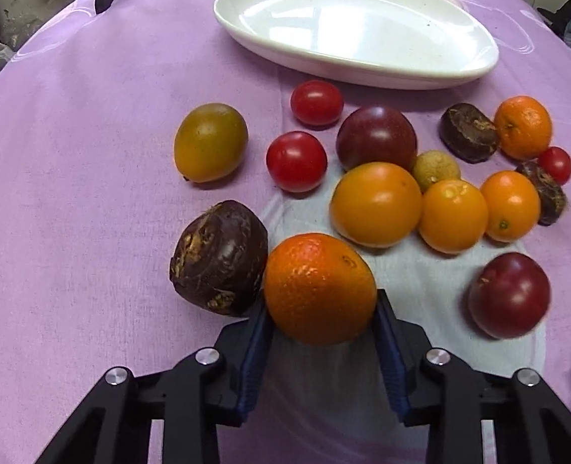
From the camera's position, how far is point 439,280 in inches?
5.21

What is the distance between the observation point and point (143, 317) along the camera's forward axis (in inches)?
4.97

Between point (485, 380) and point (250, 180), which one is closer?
point (485, 380)

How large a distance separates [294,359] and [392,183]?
8.2 centimetres

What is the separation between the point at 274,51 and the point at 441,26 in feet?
0.713

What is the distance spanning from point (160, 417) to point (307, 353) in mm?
66

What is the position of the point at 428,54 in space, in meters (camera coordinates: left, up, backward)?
(-0.121, 0.155, -0.216)

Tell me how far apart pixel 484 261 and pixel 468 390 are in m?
0.100

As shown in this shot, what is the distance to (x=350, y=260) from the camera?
0.103 metres

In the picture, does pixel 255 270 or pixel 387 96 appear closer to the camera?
pixel 255 270

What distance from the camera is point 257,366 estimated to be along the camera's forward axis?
8.7cm

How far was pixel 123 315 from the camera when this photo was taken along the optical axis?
0.127 m

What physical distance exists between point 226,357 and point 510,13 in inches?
22.83

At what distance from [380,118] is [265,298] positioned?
0.317 feet

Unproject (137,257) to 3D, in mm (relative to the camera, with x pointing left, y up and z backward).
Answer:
(73, -13, -140)

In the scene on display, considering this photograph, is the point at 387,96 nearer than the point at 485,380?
No

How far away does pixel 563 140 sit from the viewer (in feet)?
0.590

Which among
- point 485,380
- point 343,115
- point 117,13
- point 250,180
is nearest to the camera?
point 485,380

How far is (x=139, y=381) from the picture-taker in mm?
77

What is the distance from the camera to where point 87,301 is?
0.423ft

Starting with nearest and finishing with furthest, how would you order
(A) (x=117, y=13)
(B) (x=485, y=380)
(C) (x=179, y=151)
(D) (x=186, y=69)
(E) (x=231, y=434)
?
(B) (x=485, y=380) < (E) (x=231, y=434) < (C) (x=179, y=151) < (D) (x=186, y=69) < (A) (x=117, y=13)

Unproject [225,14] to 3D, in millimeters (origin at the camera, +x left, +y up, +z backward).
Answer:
(54, 174, -203)

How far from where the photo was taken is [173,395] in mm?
65
